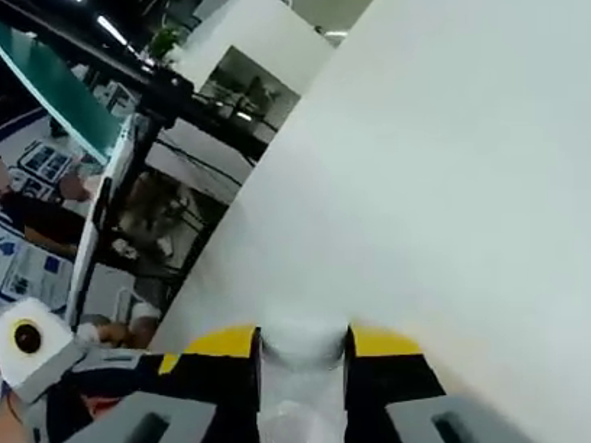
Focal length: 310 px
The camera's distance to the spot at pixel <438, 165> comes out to eighteen centimetres.
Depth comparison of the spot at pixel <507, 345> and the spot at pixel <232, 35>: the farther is the spot at pixel <232, 35>.
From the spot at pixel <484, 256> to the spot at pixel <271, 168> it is twenty-four centimetres.
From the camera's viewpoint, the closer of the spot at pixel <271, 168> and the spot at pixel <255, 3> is the spot at pixel <271, 168>.
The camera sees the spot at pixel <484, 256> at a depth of fourteen centimetres.
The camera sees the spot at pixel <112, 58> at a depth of thirty-two centimetres.
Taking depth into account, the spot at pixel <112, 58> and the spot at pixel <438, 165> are forty-one centimetres apart.
